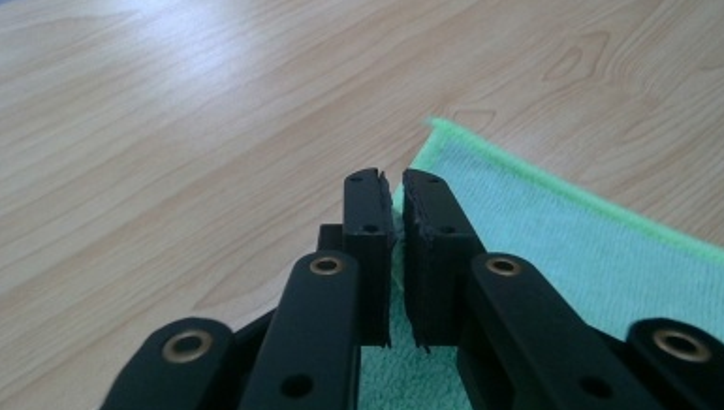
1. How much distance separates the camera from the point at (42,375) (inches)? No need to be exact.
About 5 in.
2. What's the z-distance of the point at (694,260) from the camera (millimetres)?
About 158 mm.
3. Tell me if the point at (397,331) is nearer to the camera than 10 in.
Yes.
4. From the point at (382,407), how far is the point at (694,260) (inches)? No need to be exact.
About 5 in.
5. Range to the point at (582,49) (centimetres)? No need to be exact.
About 22 cm.
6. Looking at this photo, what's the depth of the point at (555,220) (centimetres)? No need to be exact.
About 16 cm.
